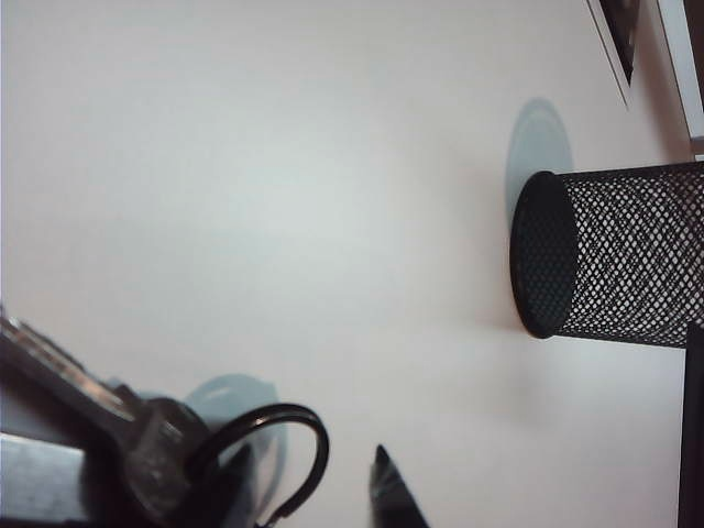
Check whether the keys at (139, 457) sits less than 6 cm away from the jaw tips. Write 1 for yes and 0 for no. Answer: 1
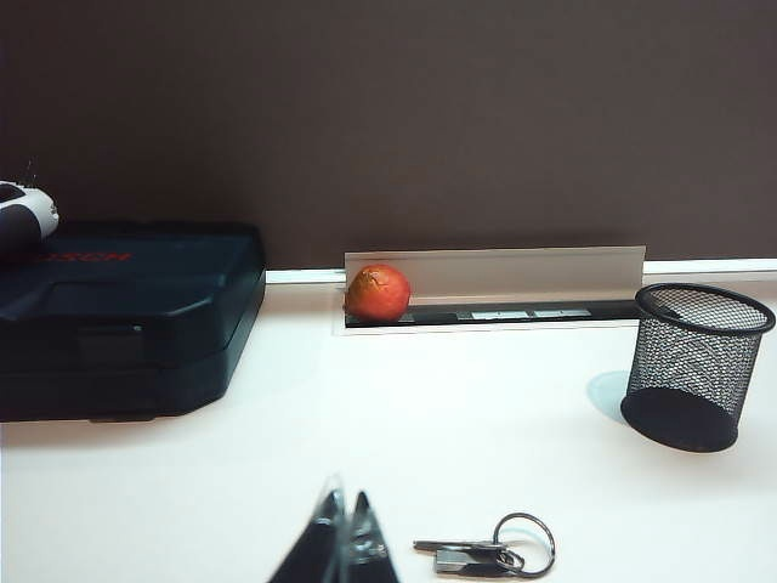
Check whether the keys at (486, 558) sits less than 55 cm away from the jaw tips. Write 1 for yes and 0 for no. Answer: 1
